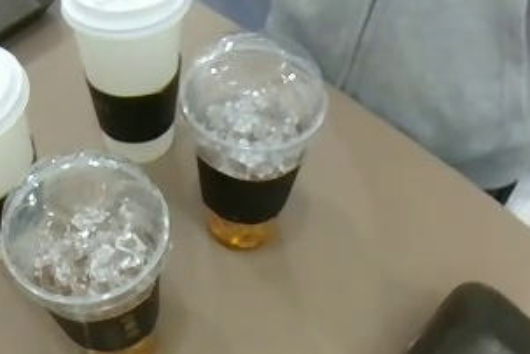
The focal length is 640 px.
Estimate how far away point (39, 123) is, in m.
0.56
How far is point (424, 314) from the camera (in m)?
0.47
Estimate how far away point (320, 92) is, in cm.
37.7
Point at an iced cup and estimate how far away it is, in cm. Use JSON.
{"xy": [252, 93], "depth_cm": 35.2}
